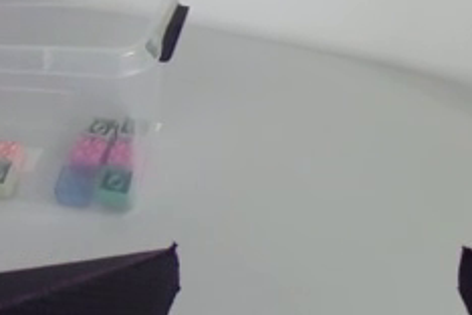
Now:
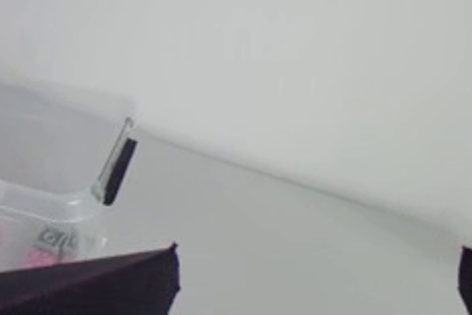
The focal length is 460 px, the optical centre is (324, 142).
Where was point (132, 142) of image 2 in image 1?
[183, 8]
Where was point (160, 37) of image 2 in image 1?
out of view
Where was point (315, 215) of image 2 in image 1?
[369, 89]
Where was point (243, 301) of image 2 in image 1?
[304, 172]
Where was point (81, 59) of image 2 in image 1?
out of view
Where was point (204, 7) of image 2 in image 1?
out of view
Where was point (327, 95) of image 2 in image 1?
out of view
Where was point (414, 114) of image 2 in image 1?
out of view
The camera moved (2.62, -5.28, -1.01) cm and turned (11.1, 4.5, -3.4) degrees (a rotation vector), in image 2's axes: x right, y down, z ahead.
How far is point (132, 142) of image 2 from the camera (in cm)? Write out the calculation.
Same point in image 1: (183, 8)
Lens distortion: too large to triangulate
Depth by eye ≈ 39.9 cm
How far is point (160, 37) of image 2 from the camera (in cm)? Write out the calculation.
Same point in image 1: out of view, so can't triangulate
Depth by eye ≈ 67.5 cm
